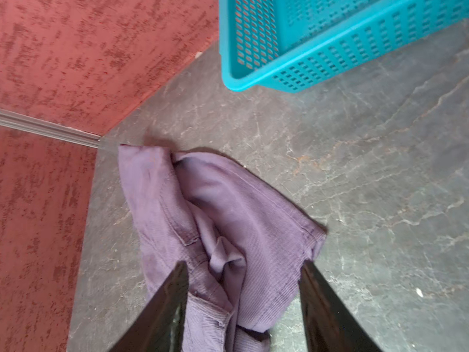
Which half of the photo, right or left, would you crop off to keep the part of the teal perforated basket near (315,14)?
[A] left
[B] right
[A] left
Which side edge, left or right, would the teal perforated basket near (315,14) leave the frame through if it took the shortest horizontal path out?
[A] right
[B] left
[A] right
